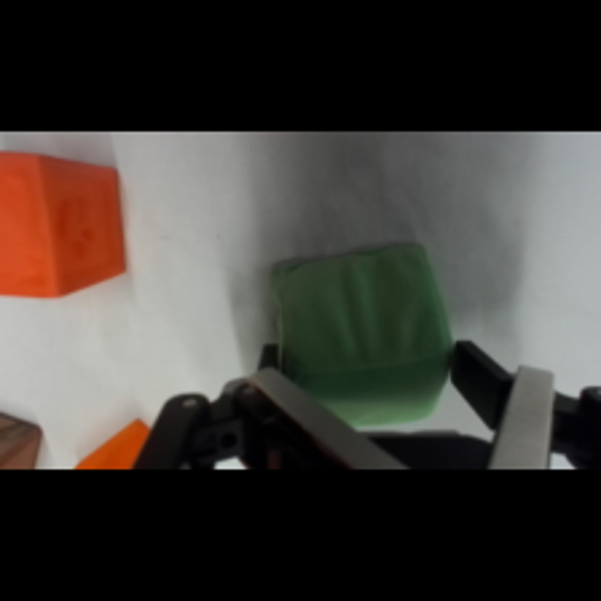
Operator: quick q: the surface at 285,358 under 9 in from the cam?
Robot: Yes.
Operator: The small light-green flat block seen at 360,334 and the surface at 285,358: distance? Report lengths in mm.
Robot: About 33 mm.
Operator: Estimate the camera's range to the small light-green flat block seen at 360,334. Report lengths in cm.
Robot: Approximately 13.6 cm.
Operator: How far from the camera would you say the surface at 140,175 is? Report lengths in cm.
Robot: 16.4 cm.
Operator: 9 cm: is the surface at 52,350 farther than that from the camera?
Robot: Yes.
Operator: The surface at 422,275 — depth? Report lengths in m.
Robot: The camera is 0.141 m from the surface at 422,275.
